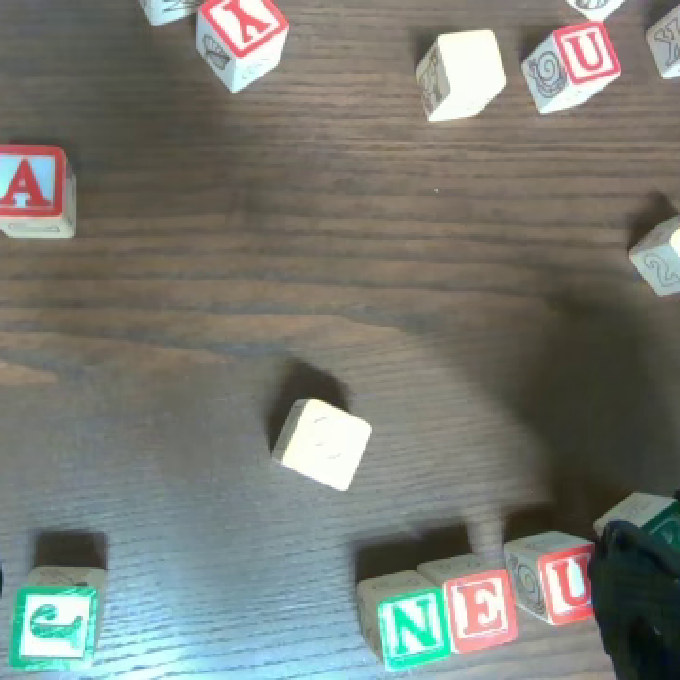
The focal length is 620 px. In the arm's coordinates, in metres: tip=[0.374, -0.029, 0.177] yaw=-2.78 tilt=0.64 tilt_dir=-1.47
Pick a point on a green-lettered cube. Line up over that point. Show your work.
Green-lettered cube: at (61, 595)
Going straight down, the gripper lands at: (206, 477)
Error right in the picture: about -0.055 m
Error up in the picture: about -0.042 m
Picture right, in the arm's axes = (cos(yaw), sin(yaw)) = (cos(-2.78), sin(-2.78)) = (-0.935, -0.354)
Picture up, in the arm's axes = (-sin(yaw), cos(yaw)) = (0.354, -0.935)
Move = error right * picture right + error up * picture up = -0.055 * (-0.935, -0.354) + (-0.042) * (0.354, -0.935) = (0.037, 0.059) m
Goal = tip + move = (0.374, -0.029) + (0.037, 0.059) = (0.411, 0.030) m
Distance to move = sqrt(0.037^2 + 0.059^2) = 0.070 m
Lined up before moving (within 0.02 m)? 0.070 >= 0.02, so no
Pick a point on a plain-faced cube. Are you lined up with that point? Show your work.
Plain-faced cube: at (459, 72)
Going straight down, the gripper lands at: (206, 477)
Error right in the picture: about 0.110 m
Error up in the picture: about 0.188 m
Picture right, in the arm's axes = (cos(yaw), sin(yaw)) = (cos(-2.78), sin(-2.78)) = (-0.935, -0.354)
Picture up, in the arm's axes = (-sin(yaw), cos(yaw)) = (0.354, -0.935)
Move = error right * picture right + error up * picture up = 0.110 * (-0.935, -0.354) + 0.188 * (0.354, -0.935) = (-0.036, -0.215) m
Goal = tip + move = (0.374, -0.029) + (-0.036, -0.215) = (0.338, -0.244) m
Distance to move = sqrt((-0.036)^2 + (-0.215)^2) = 0.218 m
Lined up (within 0.02 m)? 0.218 >= 0.02, so no
